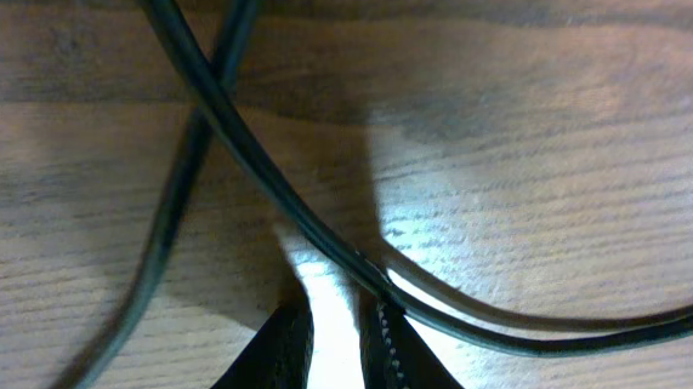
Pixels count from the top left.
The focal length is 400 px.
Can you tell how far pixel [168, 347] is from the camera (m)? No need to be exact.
I'd estimate 0.09 m.
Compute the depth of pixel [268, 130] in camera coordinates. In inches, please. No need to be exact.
Somewhere near 3 in.
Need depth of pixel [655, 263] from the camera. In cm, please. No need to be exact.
Pixel [655, 263] sits about 10 cm away.
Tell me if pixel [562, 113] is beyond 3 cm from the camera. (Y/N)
Y.
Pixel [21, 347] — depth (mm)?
Estimated at 88 mm.
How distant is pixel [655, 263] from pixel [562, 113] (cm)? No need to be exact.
Straight line: 5 cm.
